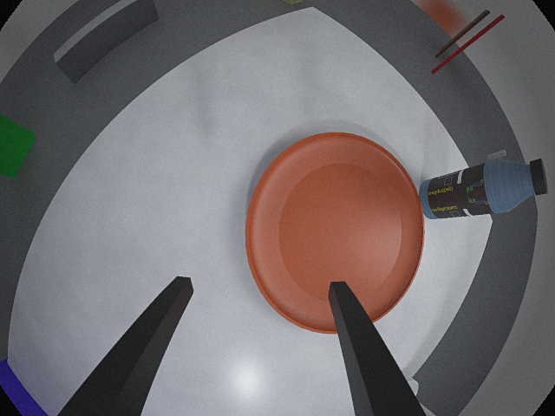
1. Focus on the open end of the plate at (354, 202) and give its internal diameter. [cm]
19
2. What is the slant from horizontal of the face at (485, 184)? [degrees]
90
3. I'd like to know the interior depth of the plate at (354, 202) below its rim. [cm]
1
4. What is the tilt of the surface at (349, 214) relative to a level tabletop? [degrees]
0
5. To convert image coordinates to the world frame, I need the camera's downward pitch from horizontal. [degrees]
79
